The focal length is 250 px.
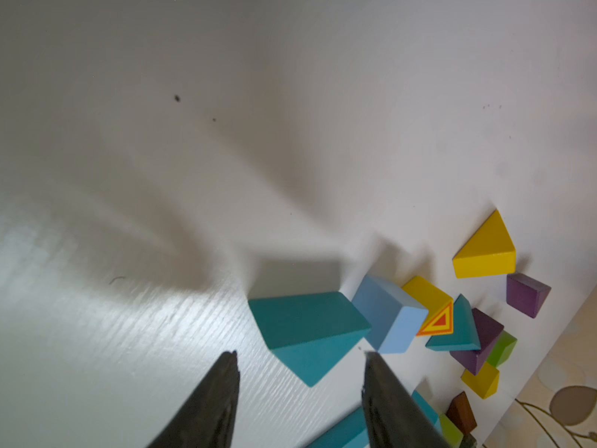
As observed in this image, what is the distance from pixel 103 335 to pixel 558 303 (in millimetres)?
665

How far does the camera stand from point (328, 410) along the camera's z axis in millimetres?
192

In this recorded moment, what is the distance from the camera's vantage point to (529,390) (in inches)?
25.05

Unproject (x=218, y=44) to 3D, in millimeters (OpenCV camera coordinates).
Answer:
(-25, -53, 79)

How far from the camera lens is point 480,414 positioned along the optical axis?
1.558 ft

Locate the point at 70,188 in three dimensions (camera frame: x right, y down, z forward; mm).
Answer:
(-67, -10, 75)

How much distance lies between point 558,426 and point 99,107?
0.97 m

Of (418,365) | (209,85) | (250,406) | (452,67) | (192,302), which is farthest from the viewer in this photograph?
(418,365)

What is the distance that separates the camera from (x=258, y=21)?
82 millimetres

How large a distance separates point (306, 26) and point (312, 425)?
230 mm

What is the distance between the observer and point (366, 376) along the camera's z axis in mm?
95

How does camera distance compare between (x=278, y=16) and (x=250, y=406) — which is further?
(x=250, y=406)

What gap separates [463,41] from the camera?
125 mm

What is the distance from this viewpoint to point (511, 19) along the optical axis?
0.446ft

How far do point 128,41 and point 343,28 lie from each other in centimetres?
7.3

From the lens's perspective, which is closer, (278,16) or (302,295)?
(278,16)

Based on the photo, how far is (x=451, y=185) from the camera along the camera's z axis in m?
0.16
